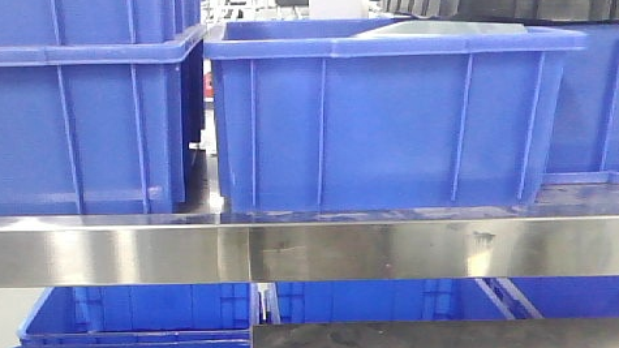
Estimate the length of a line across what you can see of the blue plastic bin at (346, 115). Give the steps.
True size ≈ 32.1 cm
Edges: (215, 118), (553, 111)
Apparent size = sqrt((553 - 215)^2 + (118 - 111)^2) = 338 px
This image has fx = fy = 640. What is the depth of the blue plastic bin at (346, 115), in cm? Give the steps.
Distance = focal length * true size / apparent size = 640 * 32.1 / 338 = 60.8 cm
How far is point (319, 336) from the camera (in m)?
0.61
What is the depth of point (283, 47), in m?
0.59
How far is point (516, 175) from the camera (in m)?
0.64
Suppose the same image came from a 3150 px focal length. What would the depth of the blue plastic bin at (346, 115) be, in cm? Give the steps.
Distance = focal length * true size / apparent size = 3150 * 32.1 / 338 = 299.2 cm
